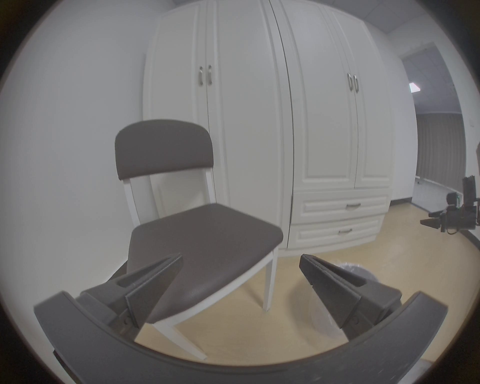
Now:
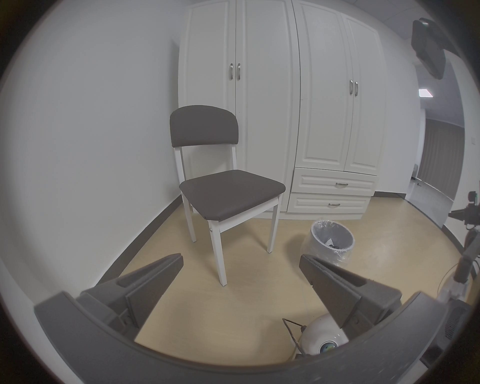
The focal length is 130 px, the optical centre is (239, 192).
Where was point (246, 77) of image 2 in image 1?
[219, 80]
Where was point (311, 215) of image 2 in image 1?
[317, 247]
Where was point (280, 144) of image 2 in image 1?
[272, 163]
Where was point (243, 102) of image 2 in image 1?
[218, 112]
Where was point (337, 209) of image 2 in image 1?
[348, 236]
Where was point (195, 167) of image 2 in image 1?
[168, 199]
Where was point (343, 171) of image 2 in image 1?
[353, 189]
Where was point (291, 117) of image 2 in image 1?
[282, 125]
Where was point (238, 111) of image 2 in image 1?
[212, 123]
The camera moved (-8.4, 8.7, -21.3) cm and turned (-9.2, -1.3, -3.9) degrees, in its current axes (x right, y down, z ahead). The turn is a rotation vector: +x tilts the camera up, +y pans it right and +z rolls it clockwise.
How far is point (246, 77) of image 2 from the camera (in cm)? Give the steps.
Same point in image 1: (219, 80)
Lens distortion: too large to triangulate
Estimated depth ≈ 62.2 cm
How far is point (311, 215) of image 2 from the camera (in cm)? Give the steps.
Same point in image 1: (317, 247)
Lens distortion: too large to triangulate
Estimated depth ≈ 98.8 cm
